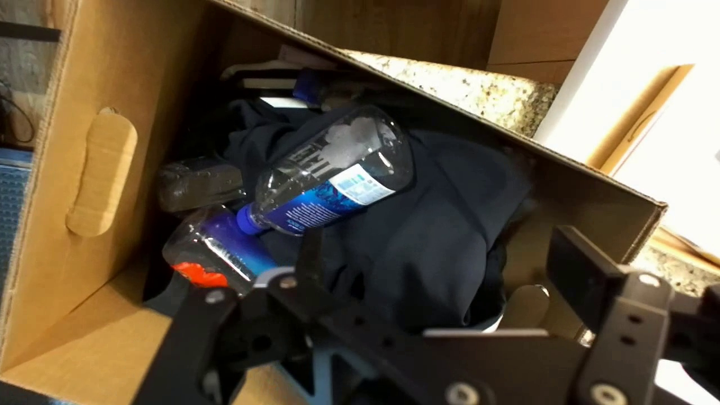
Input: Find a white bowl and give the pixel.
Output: Not in frame
Input: Find the depth of pixel (230,45). Answer in millimeters.
Output: 475
Input: Pixel (44,184) or pixel (338,70): which one is nearer the camera?
Output: pixel (44,184)
Input: Where in the image do you see a handle cutout, and how far from the camera (in millimeters)?
Output: (101,175), 314 mm
Input: Find a bottle and give the pixel.
Output: (337,175)
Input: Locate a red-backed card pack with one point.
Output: Not in frame
